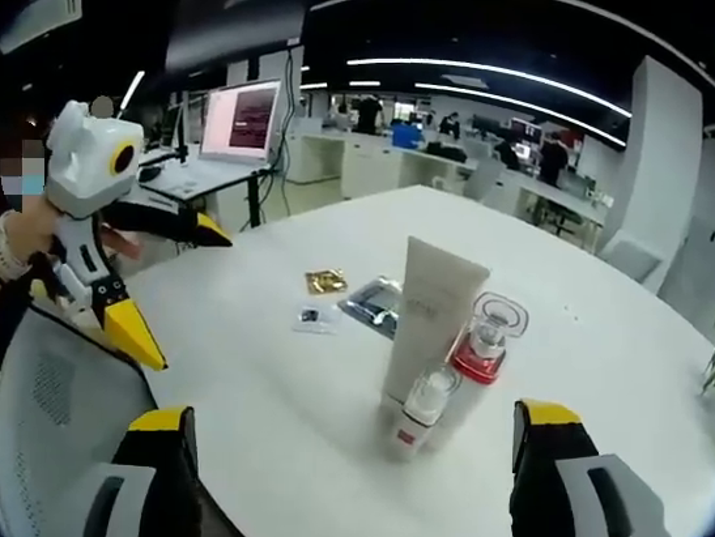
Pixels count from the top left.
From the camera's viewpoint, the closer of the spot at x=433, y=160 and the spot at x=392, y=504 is the spot at x=392, y=504.
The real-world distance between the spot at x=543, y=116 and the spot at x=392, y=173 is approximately 3.6 meters.
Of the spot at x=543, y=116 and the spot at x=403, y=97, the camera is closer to the spot at x=543, y=116.
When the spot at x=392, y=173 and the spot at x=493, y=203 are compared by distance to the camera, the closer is the spot at x=493, y=203.
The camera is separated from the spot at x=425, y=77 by 4.2 meters.
